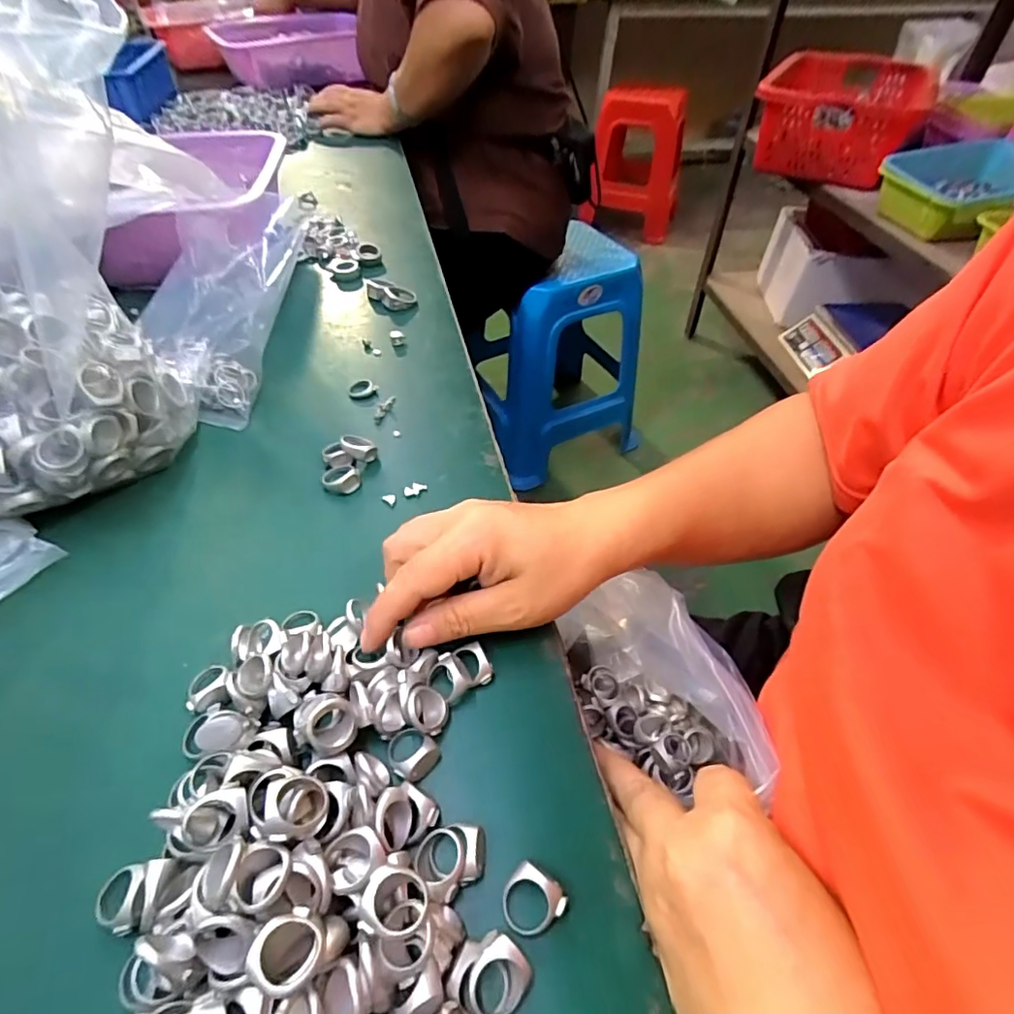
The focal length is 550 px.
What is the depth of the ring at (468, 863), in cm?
21.8
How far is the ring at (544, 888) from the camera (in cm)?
20.8
